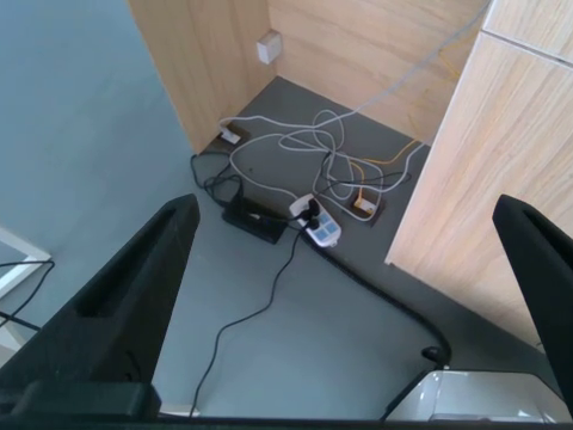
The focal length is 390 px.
The surface at x=114, y=45 farther than the surface at x=399, y=269 by, in m? A rough figure will do. Answer: approximately 0.5 m
Answer this for the image: the surface at x=226, y=274 closer to the camera than the surface at x=38, y=100? Answer: yes
quick q: the surface at x=367, y=98 under 0.7 m from the cam? Answer: no
How far from the camera would you say the surface at x=37, y=275 is, in m? A rough figure will do. Answer: approximately 1.2 m
For the log: distance between the surface at x=234, y=338 and the surface at x=226, y=274, in m? A rough figure will do. Answer: approximately 0.2 m
How far is the surface at x=367, y=98 located from the surface at x=399, y=269, in m? A rough figure will do. Answer: approximately 0.6 m
